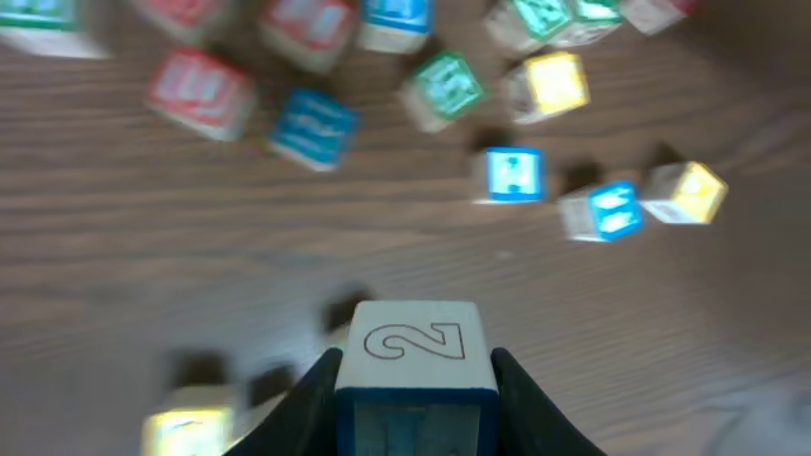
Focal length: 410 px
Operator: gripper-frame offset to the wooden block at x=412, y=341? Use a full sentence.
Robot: The three-part move needed to put the fingertips on the wooden block at x=412, y=341 is 0.1 inches right, 0.5 inches up and 0.1 inches back.
